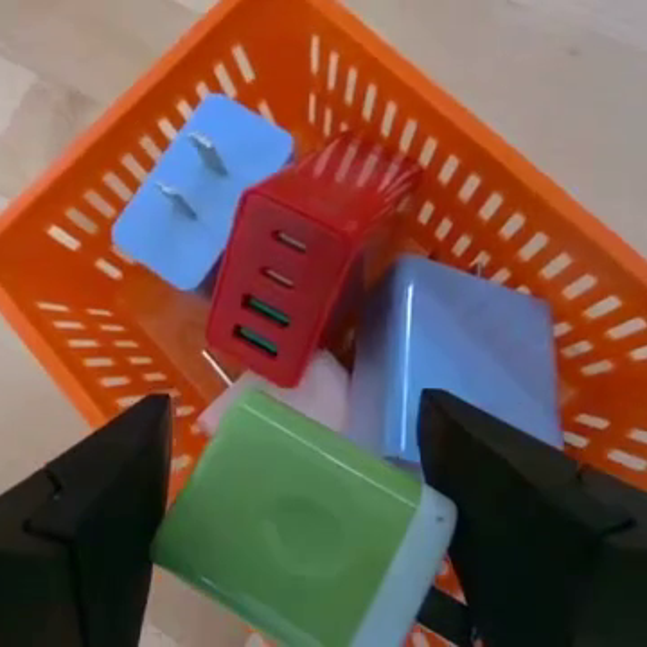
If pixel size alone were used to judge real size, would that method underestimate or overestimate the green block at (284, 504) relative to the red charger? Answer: overestimate
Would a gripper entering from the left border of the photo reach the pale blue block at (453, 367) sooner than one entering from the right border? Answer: no
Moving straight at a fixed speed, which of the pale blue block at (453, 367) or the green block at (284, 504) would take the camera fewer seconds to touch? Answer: the green block
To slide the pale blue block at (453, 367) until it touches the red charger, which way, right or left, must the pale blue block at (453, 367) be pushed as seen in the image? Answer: left
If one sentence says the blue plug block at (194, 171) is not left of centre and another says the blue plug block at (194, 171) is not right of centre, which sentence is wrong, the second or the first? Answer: the first
